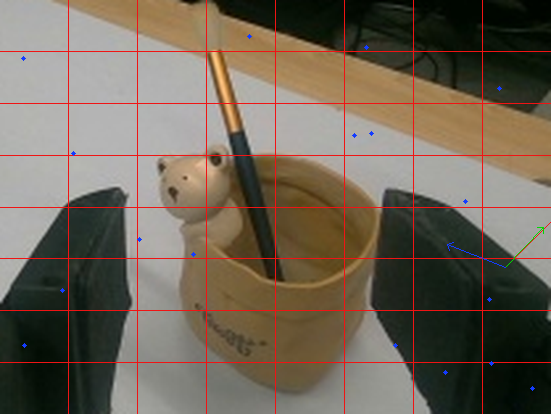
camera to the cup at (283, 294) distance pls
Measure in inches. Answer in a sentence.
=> The range from the camera to the cup at (283, 294) is 8 in.
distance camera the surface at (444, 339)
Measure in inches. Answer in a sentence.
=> The surface at (444, 339) has a depth from the camera of 3 in.
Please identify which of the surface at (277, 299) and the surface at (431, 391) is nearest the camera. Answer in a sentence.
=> In the comparison between the surface at (277, 299) and the surface at (431, 391), the closer to the camera is the surface at (431, 391).
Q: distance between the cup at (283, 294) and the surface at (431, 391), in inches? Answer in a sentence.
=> The actual distance between the cup at (283, 294) and the surface at (431, 391) is close to 5 in.
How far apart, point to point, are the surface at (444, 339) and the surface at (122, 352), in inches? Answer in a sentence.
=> Taking depth into account, the surface at (444, 339) and the surface at (122, 352) are 8 in apart.
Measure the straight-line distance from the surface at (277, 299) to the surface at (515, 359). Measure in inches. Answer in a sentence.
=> distance from the surface at (277, 299) to the surface at (515, 359) is roughly 5 in
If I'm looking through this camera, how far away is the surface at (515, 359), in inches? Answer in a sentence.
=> Along the camera's viewing axis, the surface at (515, 359) is 3 in out.
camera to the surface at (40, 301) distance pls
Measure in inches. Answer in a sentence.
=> The z-distance from the camera to the surface at (40, 301) is 3 in.
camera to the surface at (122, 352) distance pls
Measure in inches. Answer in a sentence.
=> Along the camera's viewing axis, the surface at (122, 352) is 11 in out.
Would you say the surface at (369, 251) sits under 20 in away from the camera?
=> Yes
